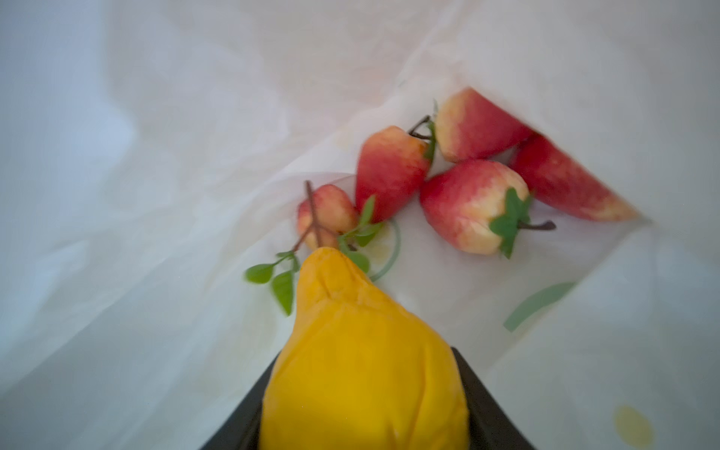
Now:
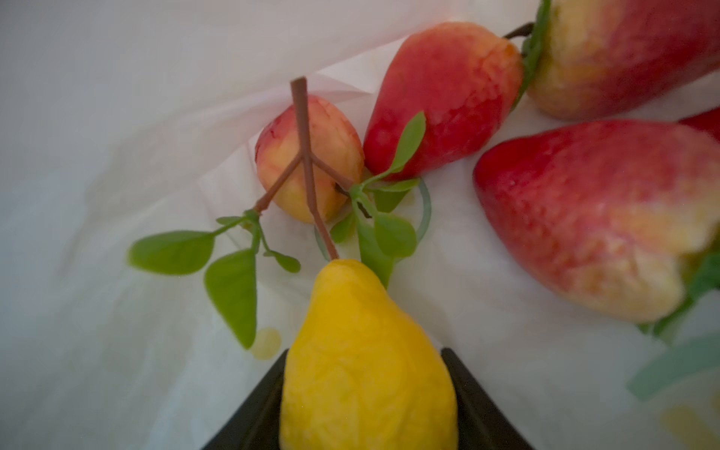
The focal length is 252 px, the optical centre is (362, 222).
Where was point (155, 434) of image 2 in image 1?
[230, 369]
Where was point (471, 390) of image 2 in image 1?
on the gripper
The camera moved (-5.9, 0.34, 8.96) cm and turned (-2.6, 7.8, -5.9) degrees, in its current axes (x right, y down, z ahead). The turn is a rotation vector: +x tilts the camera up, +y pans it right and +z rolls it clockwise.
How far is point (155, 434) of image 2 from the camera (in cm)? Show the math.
Same point in image 1: (230, 369)
Lens distortion: small, but non-square pixels can throw off triangulation
Estimated depth ≈ 11.8 cm
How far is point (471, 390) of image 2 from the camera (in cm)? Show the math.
Same point in image 1: it moves with the camera, so can't triangulate
Estimated depth ≈ 7.4 cm
